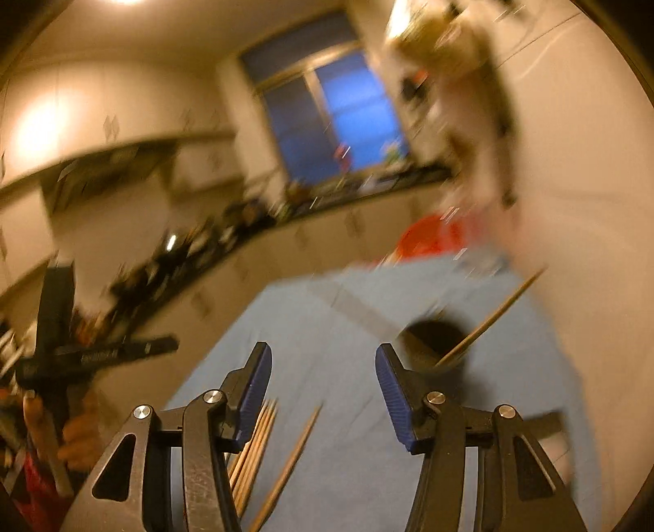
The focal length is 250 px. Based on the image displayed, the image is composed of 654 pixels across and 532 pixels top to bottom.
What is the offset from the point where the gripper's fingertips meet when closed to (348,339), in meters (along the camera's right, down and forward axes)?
(0.048, 0.068, 0.321)

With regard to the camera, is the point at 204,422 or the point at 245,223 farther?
the point at 245,223

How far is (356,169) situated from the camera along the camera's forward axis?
6.752ft

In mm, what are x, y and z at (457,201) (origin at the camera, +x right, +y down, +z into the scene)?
(711, -427, 1125)

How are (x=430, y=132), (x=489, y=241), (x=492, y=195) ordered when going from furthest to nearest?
(x=430, y=132) → (x=492, y=195) → (x=489, y=241)

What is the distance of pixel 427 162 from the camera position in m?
1.694

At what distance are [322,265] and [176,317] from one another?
3.524 ft

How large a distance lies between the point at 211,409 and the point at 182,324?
4.075 feet

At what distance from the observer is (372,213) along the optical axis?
4.996ft

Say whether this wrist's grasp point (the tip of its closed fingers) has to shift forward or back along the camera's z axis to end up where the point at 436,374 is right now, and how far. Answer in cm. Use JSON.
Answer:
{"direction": "forward", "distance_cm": 8.9}

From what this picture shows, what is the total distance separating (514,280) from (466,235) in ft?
0.461

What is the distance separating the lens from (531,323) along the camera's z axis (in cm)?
29.5

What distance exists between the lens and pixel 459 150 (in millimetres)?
859

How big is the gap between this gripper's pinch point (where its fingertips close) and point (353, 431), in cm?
21.6

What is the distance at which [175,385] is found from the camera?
0.985 metres

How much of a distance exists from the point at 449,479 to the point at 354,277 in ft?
2.098

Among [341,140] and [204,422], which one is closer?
[204,422]

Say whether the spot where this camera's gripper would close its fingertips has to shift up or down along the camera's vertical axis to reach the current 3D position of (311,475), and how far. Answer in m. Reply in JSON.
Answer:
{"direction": "down", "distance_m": 0.192}

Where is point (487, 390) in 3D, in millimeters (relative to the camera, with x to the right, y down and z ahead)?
(211, 137, 247)

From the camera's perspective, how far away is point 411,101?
1.453m

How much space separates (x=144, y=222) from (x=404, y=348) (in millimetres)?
1871

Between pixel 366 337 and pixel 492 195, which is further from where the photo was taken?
pixel 492 195

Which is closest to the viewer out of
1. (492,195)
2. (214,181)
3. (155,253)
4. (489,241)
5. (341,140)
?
(489,241)

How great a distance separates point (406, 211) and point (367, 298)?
1096 mm

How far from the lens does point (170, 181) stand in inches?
61.98

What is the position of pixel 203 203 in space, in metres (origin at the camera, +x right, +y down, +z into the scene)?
(-1.066, -0.722, 2.009)

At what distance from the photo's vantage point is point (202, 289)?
1273mm
